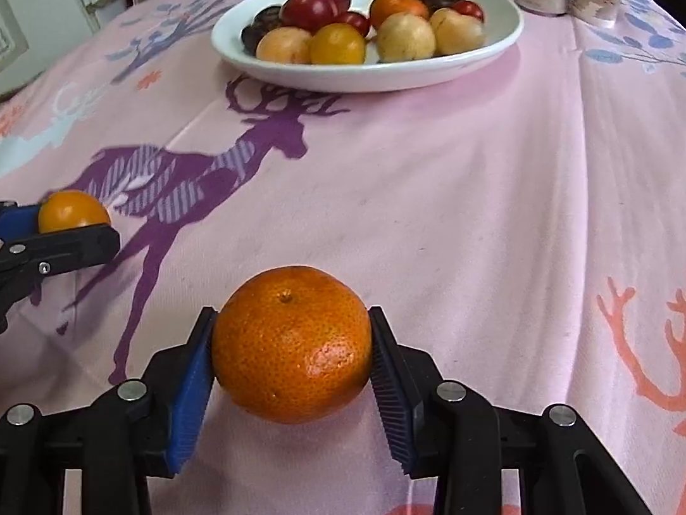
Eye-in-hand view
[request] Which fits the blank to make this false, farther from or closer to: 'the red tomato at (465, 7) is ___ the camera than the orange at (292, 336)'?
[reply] closer to
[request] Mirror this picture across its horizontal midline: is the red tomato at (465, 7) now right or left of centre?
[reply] right
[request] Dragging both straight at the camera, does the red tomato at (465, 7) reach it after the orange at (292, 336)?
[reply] yes
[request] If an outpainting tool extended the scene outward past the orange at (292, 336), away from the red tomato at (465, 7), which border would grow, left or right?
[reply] left
